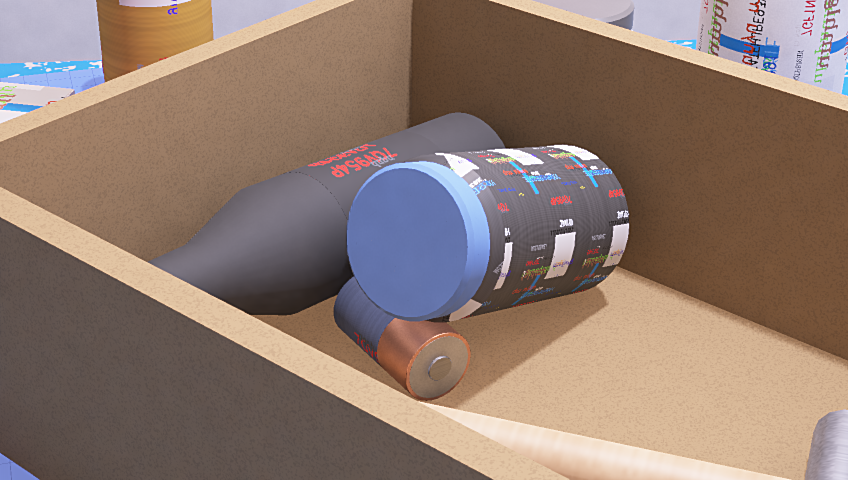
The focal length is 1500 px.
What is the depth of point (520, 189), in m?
0.626
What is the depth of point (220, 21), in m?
1.253
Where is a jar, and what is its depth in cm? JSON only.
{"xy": [485, 231], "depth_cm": 60.0}
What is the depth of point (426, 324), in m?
0.635
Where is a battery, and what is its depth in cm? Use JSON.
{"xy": [404, 345], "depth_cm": 63.1}
